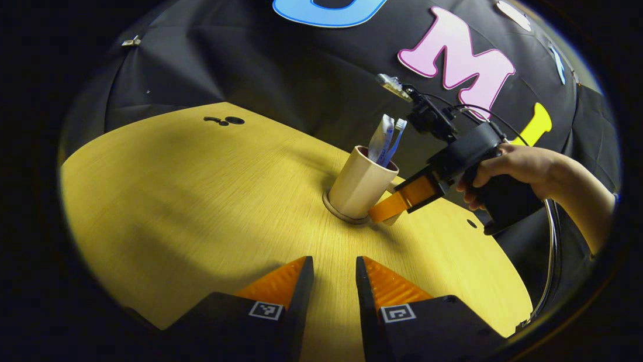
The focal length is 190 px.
<question>If I'm looking through this camera, how far away is the round coaster located at (x=339, y=215)? A rough figure will do. Reply in plain English.</question>
<answer>It's about 28 centimetres away.</answer>
<question>Find the distance between the yellow wooden table located at (x=200, y=207) and the camera. A rough figure will do. Reply in plain English.</question>
<answer>The yellow wooden table located at (x=200, y=207) sits about 19 centimetres away.</answer>
<question>which is deeper the beige cup located at (x=360, y=183) or the spot at pixel (x=421, y=174)
Reply in plain English.</question>
<answer>The beige cup located at (x=360, y=183) is deeper.</answer>
<question>Between the white toothpaste tube located at (x=381, y=137) and the spot at pixel (x=445, y=235), which is further from where the shot was taken? Reply in plain English.</question>
<answer>It's the spot at pixel (x=445, y=235).</answer>
<question>Find out if the spot at pixel (x=374, y=290) is farther than 17 centimetres from the camera
Reply YES or NO.</question>
<answer>NO</answer>
<question>Ranking the spot at pixel (x=438, y=235) and the spot at pixel (x=206, y=206) by distance from the camera, which comes out farther? Reply in plain English.</question>
<answer>Farther: the spot at pixel (x=438, y=235)</answer>
